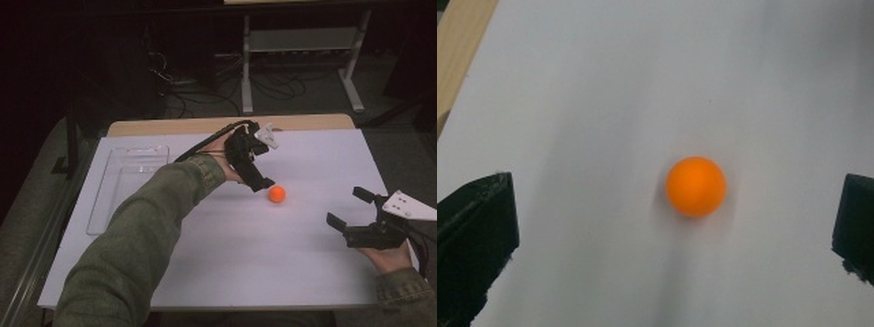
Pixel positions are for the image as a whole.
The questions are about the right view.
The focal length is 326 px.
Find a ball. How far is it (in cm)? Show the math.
Pixel: (694, 185)
Endpoints: (665, 187), (726, 187)
Span in pixels = 726 - 665 = 61 px
True span: about 4.0 cm
Depth = focal length * true span / span in pixels = 326 * 4.0 / 61 = 21.4 cm
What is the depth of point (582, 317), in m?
0.227
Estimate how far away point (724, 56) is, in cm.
27.3
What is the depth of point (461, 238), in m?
0.064
